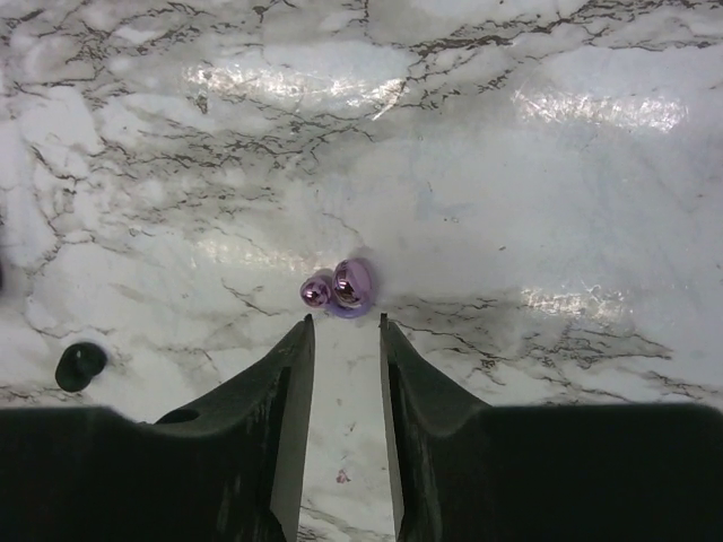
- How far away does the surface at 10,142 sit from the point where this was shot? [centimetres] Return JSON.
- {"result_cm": 20.8}
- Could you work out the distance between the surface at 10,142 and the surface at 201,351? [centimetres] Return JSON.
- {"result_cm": 13.4}
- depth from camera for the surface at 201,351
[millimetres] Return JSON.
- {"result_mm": 217}
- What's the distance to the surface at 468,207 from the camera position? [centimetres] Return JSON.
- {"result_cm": 16.8}
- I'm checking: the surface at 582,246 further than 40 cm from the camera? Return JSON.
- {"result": false}
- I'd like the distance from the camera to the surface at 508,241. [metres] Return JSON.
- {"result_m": 0.168}
